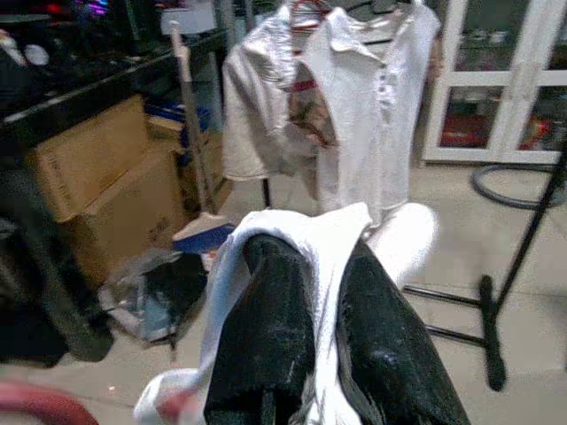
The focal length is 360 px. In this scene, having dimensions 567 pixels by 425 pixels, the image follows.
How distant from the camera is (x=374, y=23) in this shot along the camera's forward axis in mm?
727

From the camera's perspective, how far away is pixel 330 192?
33.60 inches

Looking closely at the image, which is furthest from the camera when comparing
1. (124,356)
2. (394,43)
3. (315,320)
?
(124,356)

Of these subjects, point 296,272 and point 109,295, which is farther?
point 109,295

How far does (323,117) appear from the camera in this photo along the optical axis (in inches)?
29.42

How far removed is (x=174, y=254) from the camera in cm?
117.3

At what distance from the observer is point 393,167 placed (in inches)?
35.38

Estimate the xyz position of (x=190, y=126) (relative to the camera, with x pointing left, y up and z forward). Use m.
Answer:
(0.295, 0.260, 1.138)

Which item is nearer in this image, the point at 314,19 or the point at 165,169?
the point at 314,19

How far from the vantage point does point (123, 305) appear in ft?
3.313

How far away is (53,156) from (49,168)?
0.032m

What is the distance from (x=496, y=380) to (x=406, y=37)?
82.0 cm

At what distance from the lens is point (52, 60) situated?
0.958 m

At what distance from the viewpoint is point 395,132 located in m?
0.849

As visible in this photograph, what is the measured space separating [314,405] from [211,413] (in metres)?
0.018

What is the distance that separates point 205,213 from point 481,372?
3.089 ft

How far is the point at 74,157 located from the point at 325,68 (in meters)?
0.669

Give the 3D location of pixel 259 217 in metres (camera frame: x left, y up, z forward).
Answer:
(0.007, -0.003, 0.099)

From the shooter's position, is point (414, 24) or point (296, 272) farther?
point (414, 24)

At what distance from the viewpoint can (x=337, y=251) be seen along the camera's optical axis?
0.259ft

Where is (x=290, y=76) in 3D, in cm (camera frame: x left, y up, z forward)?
(-1.6, 28.8, 78.0)

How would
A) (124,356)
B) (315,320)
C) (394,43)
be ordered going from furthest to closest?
(124,356) → (394,43) → (315,320)

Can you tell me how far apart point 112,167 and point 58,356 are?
558 millimetres
